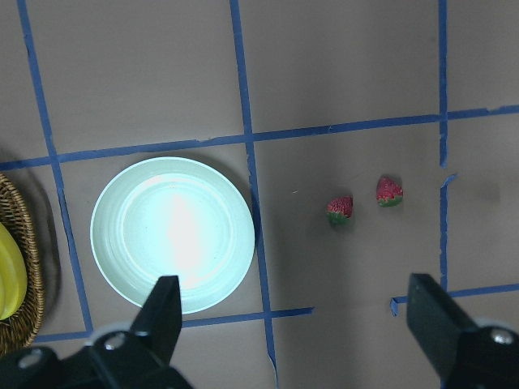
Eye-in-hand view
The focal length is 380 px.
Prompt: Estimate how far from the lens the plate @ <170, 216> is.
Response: Around 46.9 centimeters.

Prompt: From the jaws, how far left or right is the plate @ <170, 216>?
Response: 13.6 centimeters left.

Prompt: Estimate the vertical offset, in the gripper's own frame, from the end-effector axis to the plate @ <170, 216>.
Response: 5.4 centimeters down.

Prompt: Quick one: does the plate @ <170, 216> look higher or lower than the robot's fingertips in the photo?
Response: Higher.

